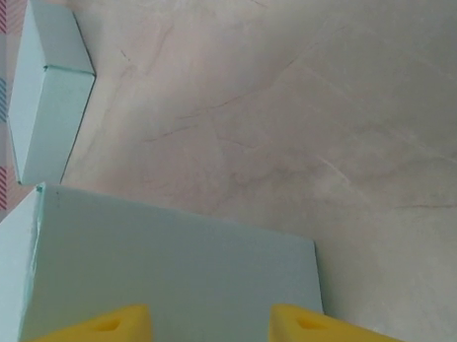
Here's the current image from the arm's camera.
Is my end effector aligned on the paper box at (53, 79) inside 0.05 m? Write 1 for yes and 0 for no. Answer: 0
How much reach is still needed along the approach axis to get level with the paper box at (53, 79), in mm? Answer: about 252 mm
